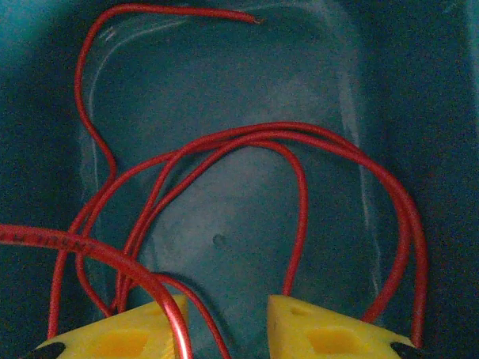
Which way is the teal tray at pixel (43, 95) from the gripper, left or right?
Left
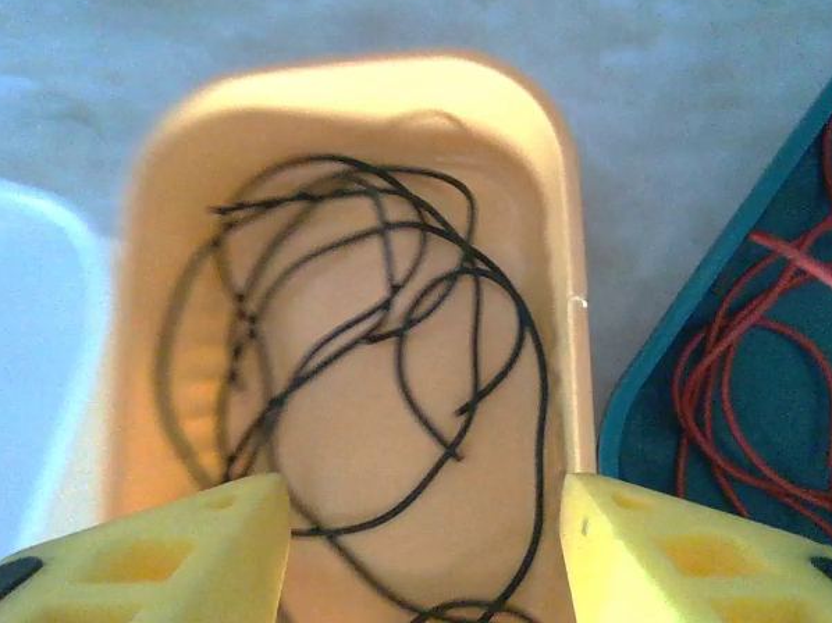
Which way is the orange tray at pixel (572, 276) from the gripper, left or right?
Right
